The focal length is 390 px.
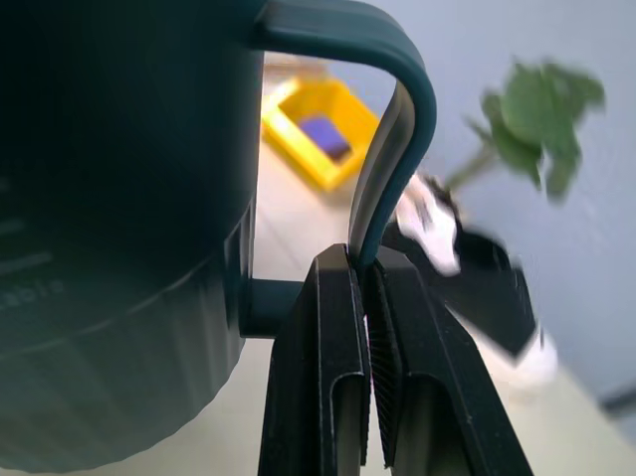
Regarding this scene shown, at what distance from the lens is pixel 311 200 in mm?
463

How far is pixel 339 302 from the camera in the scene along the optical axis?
69mm

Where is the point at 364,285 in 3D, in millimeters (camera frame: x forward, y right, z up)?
(81, 10, -10)

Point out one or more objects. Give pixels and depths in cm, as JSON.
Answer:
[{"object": "loop handle", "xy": [391, 130], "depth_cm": 6.6}]

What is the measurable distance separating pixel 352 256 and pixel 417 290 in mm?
16

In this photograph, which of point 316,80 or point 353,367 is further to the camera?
point 316,80

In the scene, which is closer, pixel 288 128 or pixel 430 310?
pixel 430 310

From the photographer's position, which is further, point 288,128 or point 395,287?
point 288,128

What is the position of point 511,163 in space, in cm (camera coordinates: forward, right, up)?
(41.9, 20.5, 7.9)

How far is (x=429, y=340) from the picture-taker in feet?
0.208

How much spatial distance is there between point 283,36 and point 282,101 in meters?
0.414

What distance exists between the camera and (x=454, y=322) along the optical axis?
0.222 feet

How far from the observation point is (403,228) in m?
0.370

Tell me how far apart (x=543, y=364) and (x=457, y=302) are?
15.3 centimetres

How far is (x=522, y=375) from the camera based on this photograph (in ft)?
1.421

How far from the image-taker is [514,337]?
0.410 metres

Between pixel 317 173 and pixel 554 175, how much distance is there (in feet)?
0.885

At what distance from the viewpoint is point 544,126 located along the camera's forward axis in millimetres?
411
